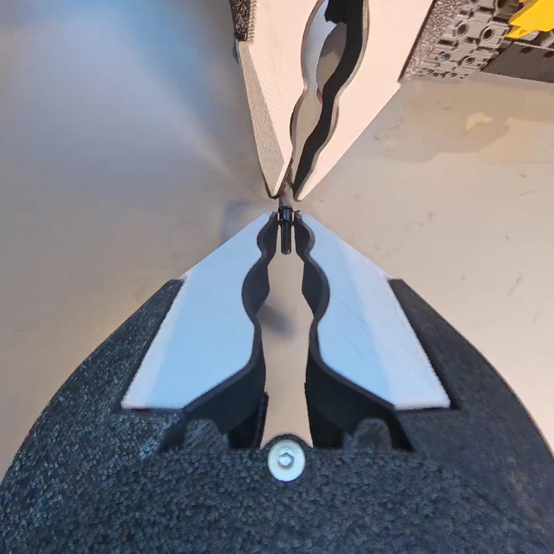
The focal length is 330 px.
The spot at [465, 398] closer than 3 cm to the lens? no
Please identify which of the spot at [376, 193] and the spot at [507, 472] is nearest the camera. It's the spot at [507, 472].
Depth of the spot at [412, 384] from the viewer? Roughly 6.8 cm.
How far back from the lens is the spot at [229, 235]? I'd estimate 16.1 cm.
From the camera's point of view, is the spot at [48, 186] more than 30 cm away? no
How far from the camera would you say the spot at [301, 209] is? 16.9 cm from the camera.
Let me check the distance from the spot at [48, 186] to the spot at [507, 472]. Close to 18.1 cm.
